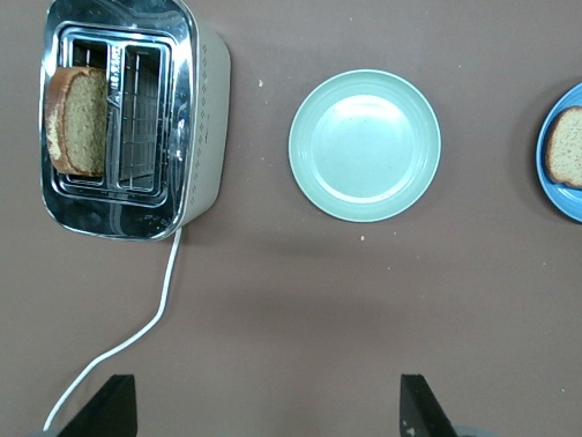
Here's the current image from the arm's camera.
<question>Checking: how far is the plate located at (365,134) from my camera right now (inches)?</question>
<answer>23.7 inches</answer>
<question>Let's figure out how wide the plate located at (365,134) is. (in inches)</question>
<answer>7.8 inches</answer>
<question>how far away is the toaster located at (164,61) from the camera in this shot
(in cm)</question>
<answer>42.5 centimetres</answer>
